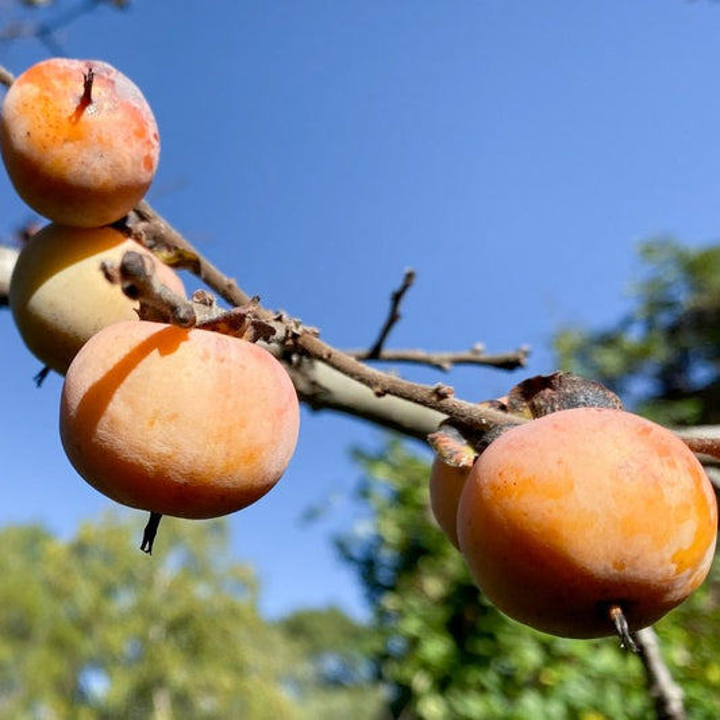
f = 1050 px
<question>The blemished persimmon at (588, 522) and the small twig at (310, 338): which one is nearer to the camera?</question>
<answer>the blemished persimmon</answer>
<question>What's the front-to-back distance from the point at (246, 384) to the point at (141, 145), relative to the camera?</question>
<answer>0.034 m</answer>
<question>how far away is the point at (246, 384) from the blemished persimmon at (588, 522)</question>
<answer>0.051 m</answer>
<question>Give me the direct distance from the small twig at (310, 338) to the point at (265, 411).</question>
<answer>0.025 m</answer>
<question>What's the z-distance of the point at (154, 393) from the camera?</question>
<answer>0.144 m</answer>
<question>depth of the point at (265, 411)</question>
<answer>0.150 m</answer>
